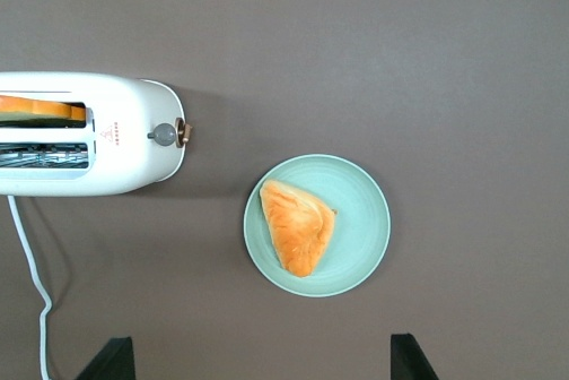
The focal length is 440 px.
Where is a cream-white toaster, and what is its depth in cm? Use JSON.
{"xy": [125, 154], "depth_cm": 44.7}
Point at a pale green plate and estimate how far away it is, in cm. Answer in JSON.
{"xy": [361, 238], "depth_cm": 61.2}
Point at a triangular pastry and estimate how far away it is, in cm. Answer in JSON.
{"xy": [297, 225], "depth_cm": 56.8}
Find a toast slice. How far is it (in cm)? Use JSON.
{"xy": [7, 108], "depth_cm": 38.1}
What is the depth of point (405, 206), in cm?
61.3
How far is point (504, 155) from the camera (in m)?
0.600
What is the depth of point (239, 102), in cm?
59.7
